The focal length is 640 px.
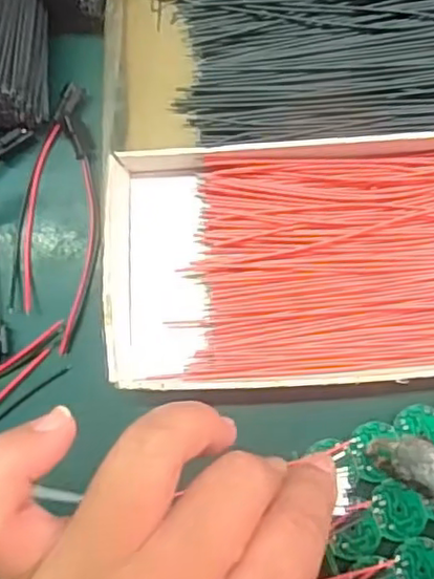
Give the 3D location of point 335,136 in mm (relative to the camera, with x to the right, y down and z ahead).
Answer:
(49, -64, 260)

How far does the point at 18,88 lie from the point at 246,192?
0.100 meters

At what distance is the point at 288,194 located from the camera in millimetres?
266

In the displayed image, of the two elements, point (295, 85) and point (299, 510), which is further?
point (295, 85)

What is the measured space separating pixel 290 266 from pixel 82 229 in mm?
93

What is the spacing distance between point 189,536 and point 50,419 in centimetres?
4.8

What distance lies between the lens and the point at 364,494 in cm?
24.4

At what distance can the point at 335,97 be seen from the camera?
26.0cm

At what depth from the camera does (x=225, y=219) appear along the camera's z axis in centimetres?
26.7

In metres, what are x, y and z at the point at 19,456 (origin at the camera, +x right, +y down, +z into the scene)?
(-0.049, 0.042, 0.175)

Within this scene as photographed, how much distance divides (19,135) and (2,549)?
6.89 inches

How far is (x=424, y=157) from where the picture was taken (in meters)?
0.258

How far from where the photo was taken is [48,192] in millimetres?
290

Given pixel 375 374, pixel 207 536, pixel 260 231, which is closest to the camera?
pixel 207 536

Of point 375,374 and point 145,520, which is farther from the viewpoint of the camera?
point 375,374

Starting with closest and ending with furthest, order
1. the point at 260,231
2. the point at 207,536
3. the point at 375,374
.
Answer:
the point at 207,536 < the point at 375,374 < the point at 260,231

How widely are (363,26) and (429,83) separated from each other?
1.48 inches

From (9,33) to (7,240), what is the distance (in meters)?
0.086

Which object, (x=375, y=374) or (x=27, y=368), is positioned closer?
(x=375, y=374)

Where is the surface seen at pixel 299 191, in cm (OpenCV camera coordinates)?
(3.5, -4.1, 26.5)

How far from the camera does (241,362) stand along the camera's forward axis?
0.252 meters

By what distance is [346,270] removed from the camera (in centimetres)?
25.3

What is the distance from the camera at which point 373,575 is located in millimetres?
239
